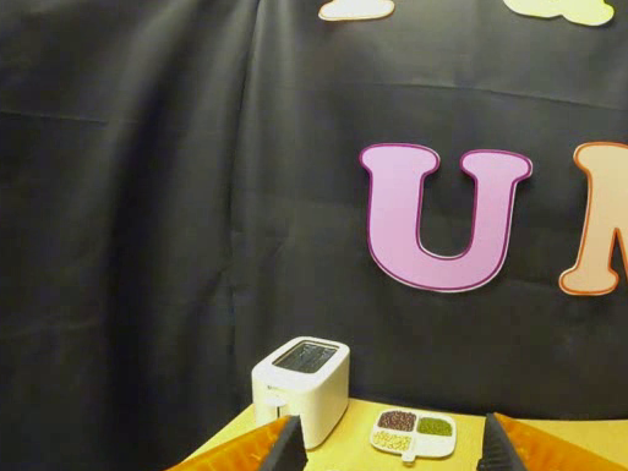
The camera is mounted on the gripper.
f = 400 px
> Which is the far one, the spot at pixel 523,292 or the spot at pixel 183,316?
the spot at pixel 183,316
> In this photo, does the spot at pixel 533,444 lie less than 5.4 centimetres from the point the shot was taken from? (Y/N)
N
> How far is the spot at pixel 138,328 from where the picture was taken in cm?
73.0 centimetres
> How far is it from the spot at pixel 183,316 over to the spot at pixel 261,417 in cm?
34.0 centimetres
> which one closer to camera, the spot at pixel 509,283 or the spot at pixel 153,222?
the spot at pixel 509,283
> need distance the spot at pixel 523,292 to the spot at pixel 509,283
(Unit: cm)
3.4 centimetres
